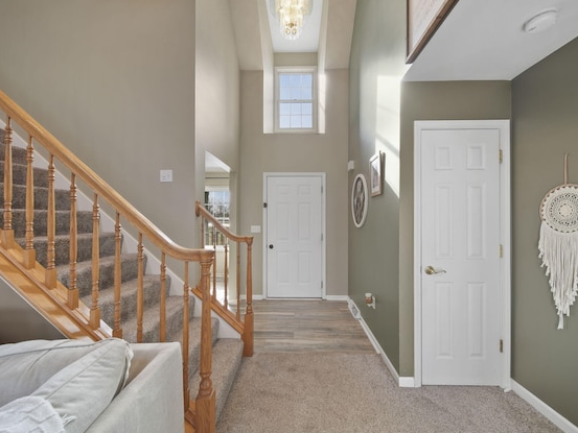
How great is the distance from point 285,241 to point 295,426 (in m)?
2.91

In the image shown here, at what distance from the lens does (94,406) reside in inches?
31.2

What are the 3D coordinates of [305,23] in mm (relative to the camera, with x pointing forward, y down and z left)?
(4404, -2988, -268)

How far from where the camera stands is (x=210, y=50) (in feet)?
10.2

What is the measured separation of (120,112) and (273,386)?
109 inches

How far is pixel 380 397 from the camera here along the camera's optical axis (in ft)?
6.73

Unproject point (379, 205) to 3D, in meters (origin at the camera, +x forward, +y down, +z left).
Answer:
(2.79, -0.11, -0.91)

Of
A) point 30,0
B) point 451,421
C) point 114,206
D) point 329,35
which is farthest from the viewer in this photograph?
point 329,35

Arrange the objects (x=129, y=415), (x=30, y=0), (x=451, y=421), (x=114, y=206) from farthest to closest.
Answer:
1. (x=30, y=0)
2. (x=451, y=421)
3. (x=114, y=206)
4. (x=129, y=415)

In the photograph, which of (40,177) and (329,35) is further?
(329,35)

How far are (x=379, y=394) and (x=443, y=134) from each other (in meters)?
2.04

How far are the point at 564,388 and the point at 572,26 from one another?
2.13 meters

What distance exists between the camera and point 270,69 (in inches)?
188

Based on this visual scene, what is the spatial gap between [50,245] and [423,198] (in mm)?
2408

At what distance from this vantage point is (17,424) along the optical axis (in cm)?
63

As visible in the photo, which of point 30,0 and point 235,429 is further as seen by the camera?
point 30,0

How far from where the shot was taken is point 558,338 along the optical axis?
1750 mm

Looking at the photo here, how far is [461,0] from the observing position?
1.38 meters

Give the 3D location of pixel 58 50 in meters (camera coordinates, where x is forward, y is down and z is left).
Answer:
(2.71, -1.55, 2.14)

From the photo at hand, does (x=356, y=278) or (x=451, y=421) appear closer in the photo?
(x=451, y=421)

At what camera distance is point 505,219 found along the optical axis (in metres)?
2.13

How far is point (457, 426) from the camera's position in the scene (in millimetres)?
1755

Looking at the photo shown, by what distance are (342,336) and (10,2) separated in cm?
457
